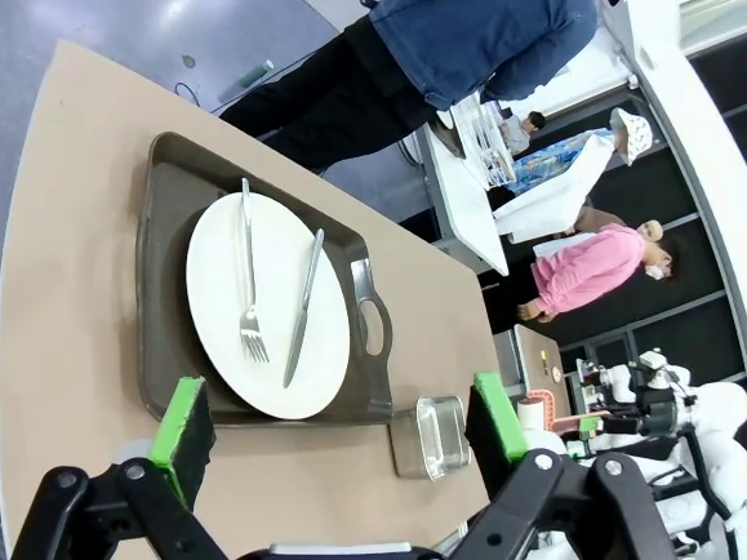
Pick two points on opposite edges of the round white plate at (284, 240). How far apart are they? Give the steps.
Real size ≈ 24.9 cm
Edge pixels: (227, 195), (307, 416)
Size in the image = √((307 − 227)² + (416 − 195)²) = 235 px
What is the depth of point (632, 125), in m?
1.838
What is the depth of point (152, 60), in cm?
183.7
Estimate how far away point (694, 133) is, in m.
3.400
